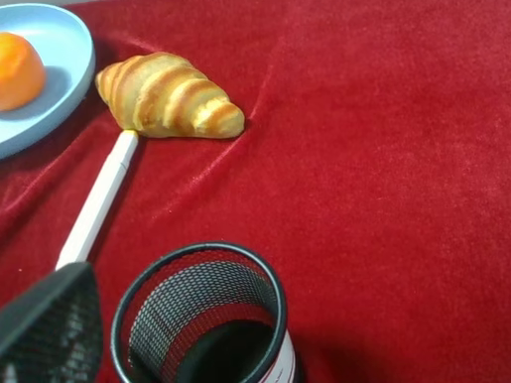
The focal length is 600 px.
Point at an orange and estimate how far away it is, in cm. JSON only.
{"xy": [17, 64], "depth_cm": 51.9}
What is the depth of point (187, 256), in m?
0.319
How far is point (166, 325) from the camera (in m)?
0.327
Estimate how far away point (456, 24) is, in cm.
58.9
